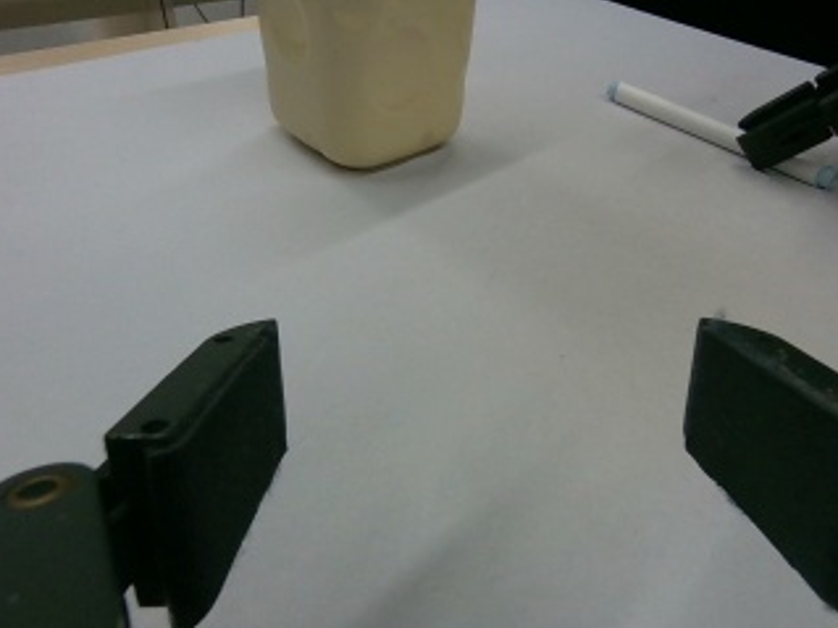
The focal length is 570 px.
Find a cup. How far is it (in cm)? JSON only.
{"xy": [366, 69], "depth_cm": 24.2}
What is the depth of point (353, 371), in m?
0.191
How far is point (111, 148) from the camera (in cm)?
28.5
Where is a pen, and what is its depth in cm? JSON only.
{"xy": [686, 116], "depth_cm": 35.5}
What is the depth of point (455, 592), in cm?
14.1
